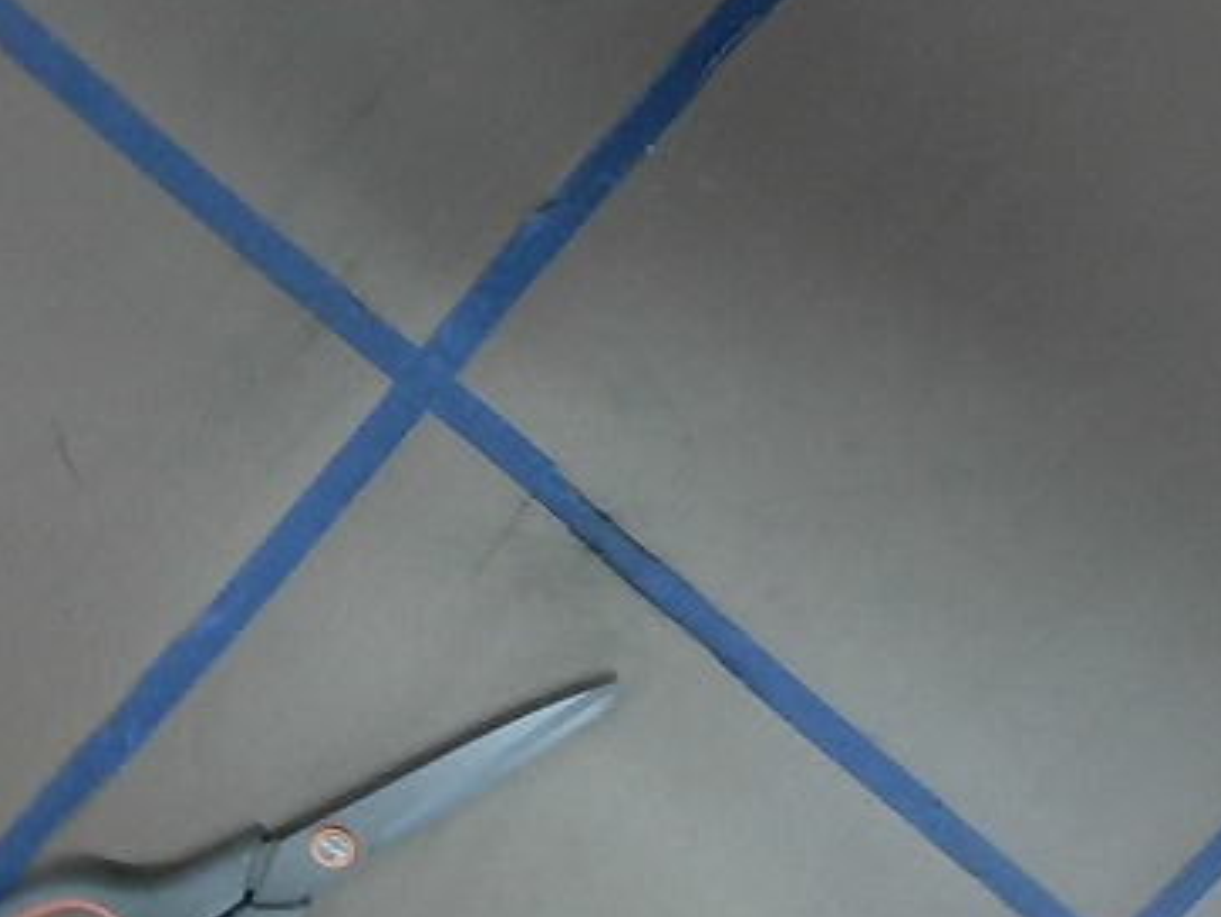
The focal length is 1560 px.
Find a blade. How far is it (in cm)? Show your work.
Pixel: (389, 810)
Endpoints: (257, 887), (601, 681)
Apparent size = √((601 − 257)² + (887 − 681)²) = 401 px
True size ≈ 10.1 cm
Distance = focal length × true size ÷ apparent size = 1560 × 10.1 ÷ 401 = 39.3 cm
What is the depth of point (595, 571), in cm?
39.2
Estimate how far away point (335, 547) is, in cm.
38.6
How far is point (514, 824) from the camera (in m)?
0.40
